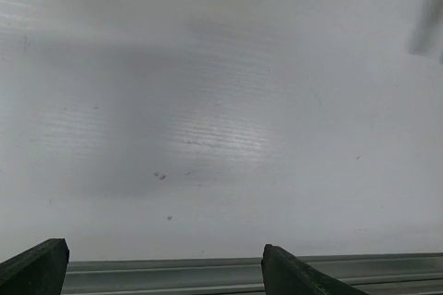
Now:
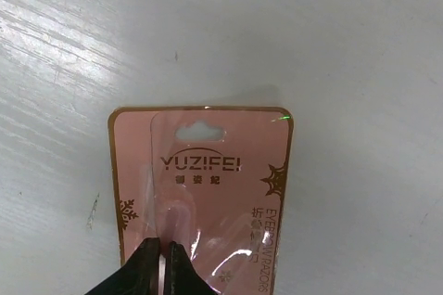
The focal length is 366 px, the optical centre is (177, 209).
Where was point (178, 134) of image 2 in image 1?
out of view
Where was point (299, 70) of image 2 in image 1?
out of view
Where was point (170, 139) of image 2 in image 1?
out of view
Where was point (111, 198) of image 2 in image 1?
out of view
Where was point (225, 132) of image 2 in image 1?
out of view
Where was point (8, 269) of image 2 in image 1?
out of view
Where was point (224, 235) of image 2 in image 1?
out of view
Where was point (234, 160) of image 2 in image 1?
out of view
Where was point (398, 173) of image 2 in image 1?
out of view
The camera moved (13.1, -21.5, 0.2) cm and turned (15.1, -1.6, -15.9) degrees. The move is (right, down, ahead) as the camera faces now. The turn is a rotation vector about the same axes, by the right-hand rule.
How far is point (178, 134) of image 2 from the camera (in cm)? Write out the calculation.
In image 1: out of view, so can't triangulate
Depth ≈ 14.1 cm
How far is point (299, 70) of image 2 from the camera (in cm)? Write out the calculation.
In image 1: out of view, so can't triangulate
Depth ≈ 13.5 cm
